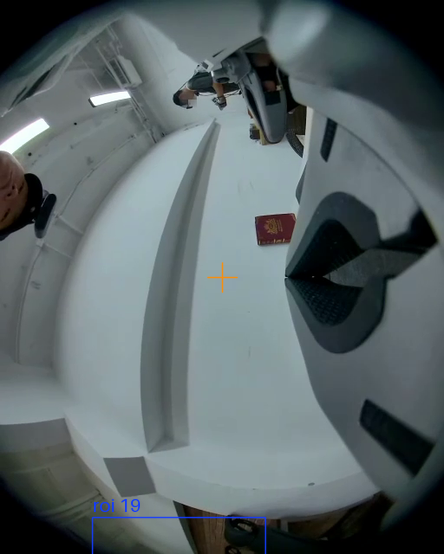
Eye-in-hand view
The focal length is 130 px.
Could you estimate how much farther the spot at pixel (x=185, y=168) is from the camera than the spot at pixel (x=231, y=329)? around 41.4 centimetres
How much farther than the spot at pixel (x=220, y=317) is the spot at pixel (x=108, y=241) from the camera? around 26.7 centimetres
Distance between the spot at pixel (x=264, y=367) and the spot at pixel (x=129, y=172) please around 321.1 centimetres
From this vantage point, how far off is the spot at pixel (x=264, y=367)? around 48.2 centimetres
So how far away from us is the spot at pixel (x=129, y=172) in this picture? around 170.2 centimetres
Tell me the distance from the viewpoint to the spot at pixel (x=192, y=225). around 87.7 centimetres
